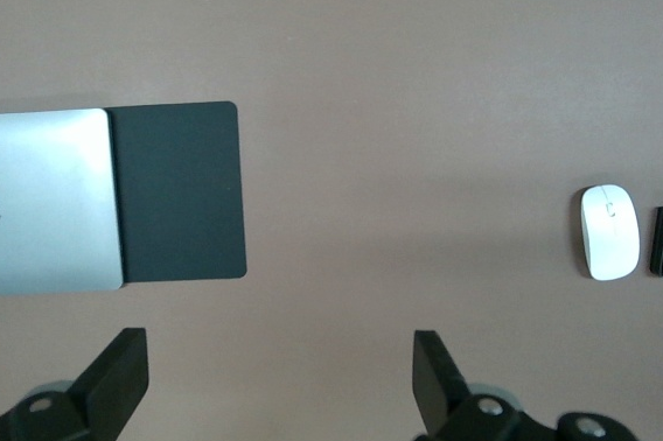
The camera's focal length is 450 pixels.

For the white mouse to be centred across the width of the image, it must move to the left.
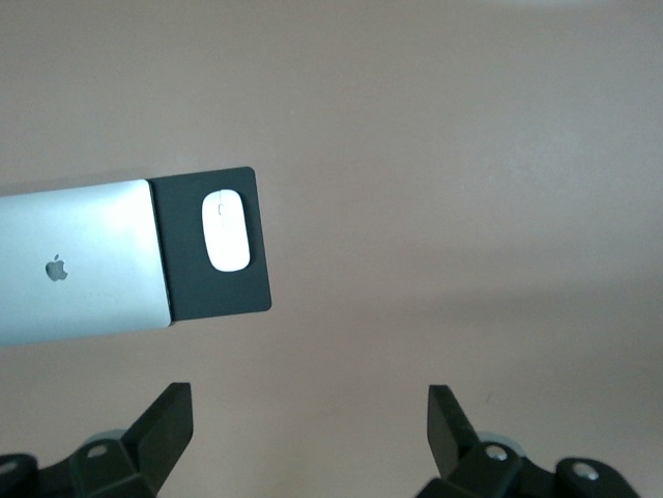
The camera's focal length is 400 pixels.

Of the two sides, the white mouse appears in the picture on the left.
